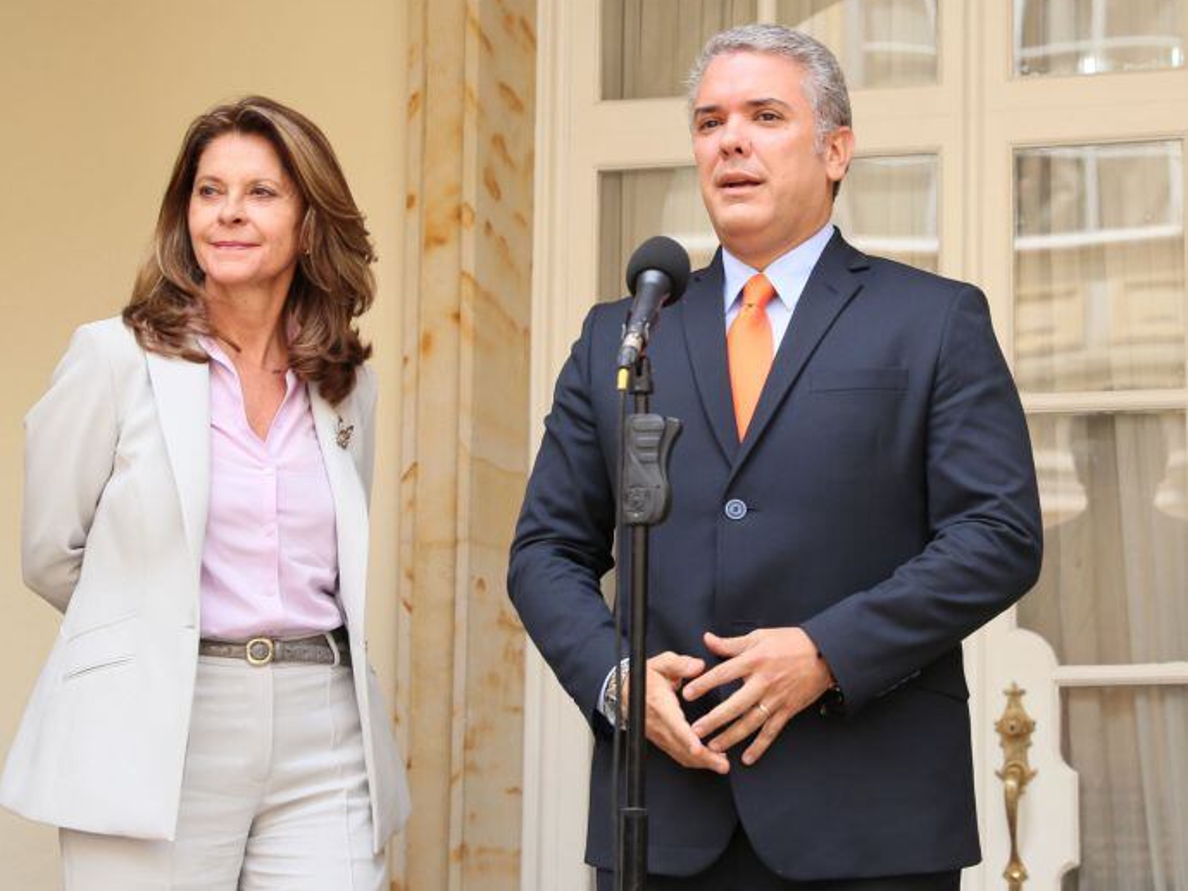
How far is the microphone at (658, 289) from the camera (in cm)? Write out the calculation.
Opposite edges: (689, 256), (619, 371)
Actual size parallel to the image plane: about 16.9 cm
Apparent size = sqrt((689 - 619)^2 + (371 - 256)^2) = 135 px
Focal length: about 2120 px
Distance = focal length * actual size / apparent size = 2120 * 16.9 / 135 = 265.4 cm
